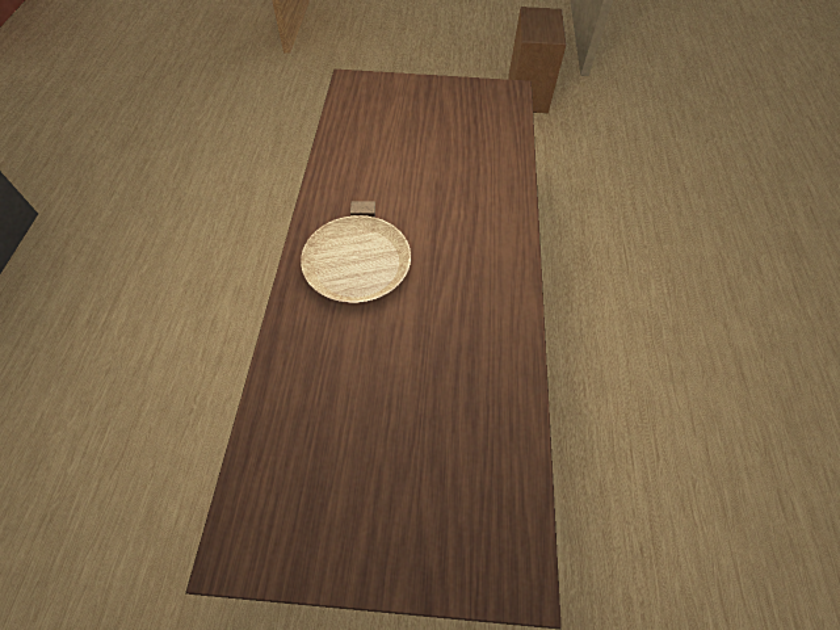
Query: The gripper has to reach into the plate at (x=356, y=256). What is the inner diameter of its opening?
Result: roughly 22 cm
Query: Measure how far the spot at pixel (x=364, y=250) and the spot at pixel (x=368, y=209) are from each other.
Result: roughly 11 cm
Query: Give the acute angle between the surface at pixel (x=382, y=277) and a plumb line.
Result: roughly 89 degrees
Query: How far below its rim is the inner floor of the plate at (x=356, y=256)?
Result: roughly 2 cm
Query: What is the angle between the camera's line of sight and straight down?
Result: roughly 32 degrees
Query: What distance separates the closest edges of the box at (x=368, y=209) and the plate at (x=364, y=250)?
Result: roughly 2 cm
